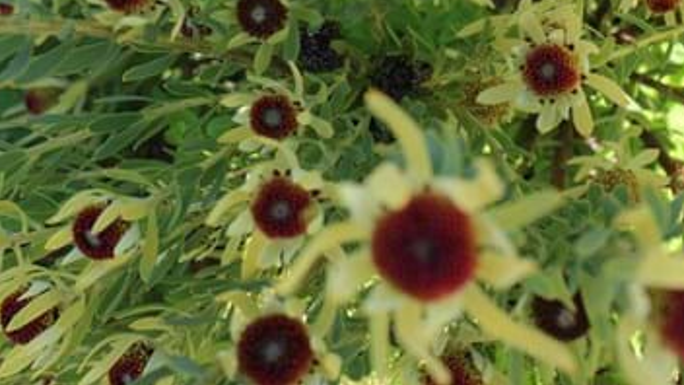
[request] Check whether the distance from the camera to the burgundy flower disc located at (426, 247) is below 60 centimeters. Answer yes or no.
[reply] Yes.
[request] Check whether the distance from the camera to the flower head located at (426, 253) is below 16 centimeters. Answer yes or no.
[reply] No.
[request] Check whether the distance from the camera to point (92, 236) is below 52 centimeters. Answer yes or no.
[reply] Yes.
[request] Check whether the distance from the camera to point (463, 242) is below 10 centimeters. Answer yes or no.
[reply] No.
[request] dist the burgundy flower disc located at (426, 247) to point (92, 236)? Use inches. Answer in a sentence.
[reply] The burgundy flower disc located at (426, 247) and point (92, 236) sit about 3.6 inches from each other.
